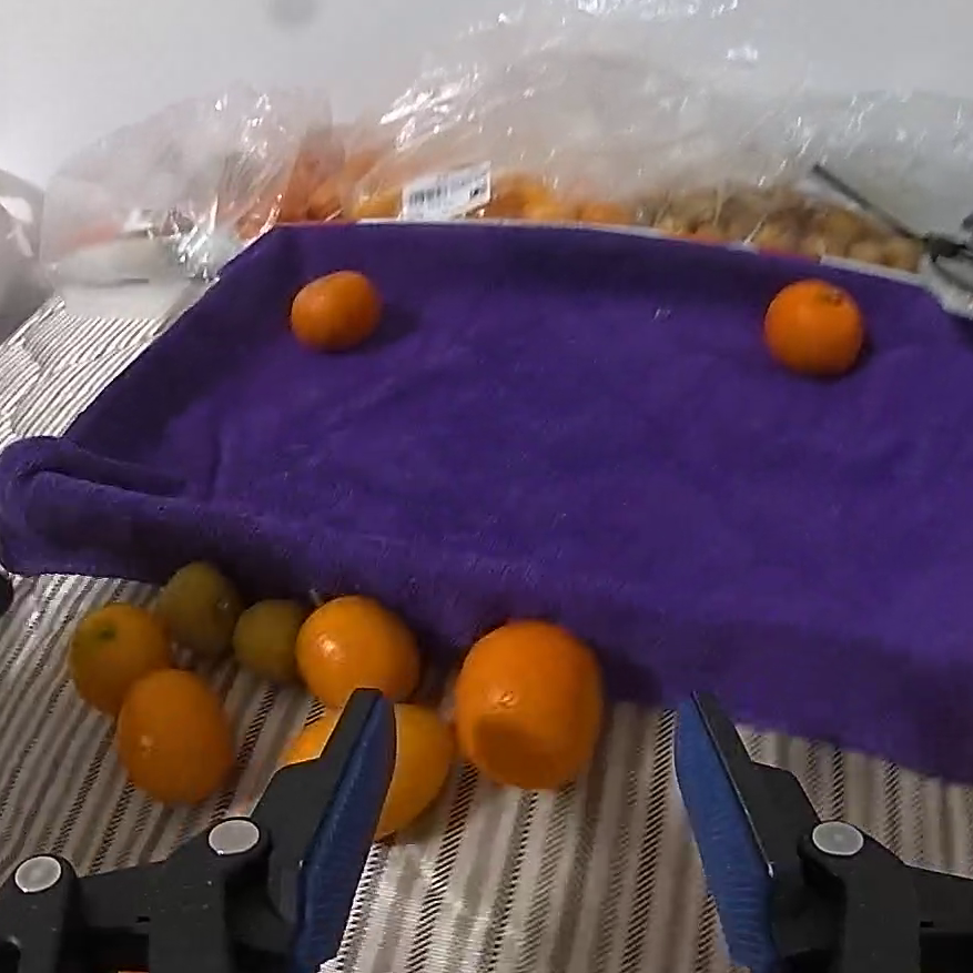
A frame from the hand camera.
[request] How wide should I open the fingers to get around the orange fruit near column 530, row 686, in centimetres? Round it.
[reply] 3 cm, roughly.
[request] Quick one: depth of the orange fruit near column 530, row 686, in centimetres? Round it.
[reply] The camera is 15 cm from the orange fruit near column 530, row 686.
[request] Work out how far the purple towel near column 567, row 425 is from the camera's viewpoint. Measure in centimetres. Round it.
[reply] I'd say 25 cm.
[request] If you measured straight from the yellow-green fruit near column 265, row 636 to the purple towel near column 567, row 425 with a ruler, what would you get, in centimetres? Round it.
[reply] The distance is about 13 cm.
